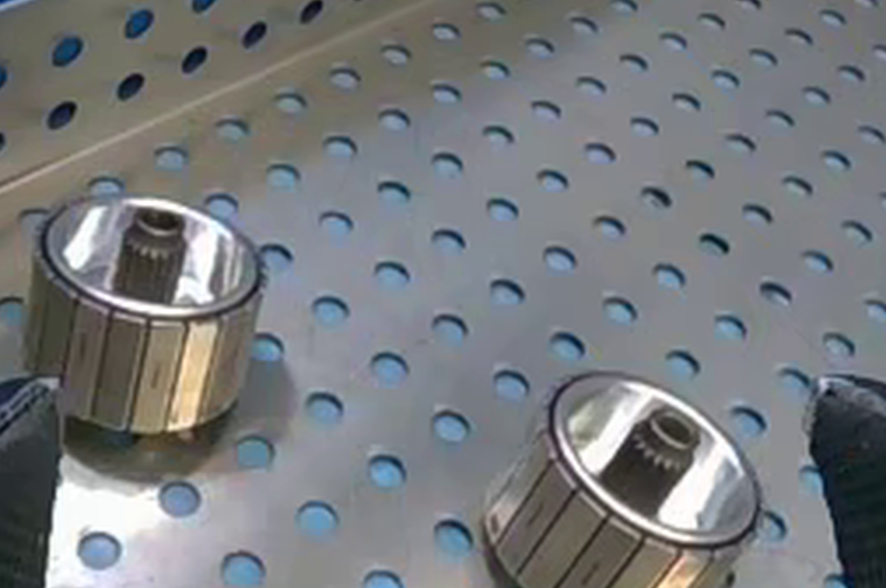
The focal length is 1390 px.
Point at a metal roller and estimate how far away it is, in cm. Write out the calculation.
Location: (141, 285)
Endpoints: (133, 432), (154, 202)
Size in the image = √((154 - 133)² + (432 - 202)²) = 231 px
Real size ≈ 3.5 cm
Depth = focal length · real size / size in the image = 1390 · 3.5 / 231 = 21.1 cm
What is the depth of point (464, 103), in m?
0.286
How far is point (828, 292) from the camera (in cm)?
26.6
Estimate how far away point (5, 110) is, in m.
0.234
